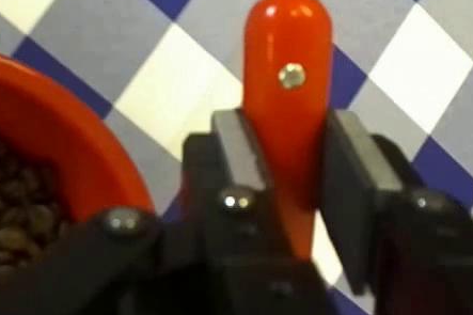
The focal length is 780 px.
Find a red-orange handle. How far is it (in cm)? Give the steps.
Location: (287, 46)
Endpoints: (250, 122), (322, 125)
Size in the image = sqrt((322 - 250)**2 + (125 - 122)**2) = 72 px
Actual size ~ 1.5 cm
Depth = focal length * actual size / size in the image = 780 * 1.5 / 72 = 16.2 cm
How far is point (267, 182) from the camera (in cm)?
13.9
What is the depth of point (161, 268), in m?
0.118
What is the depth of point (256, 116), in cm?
16.5
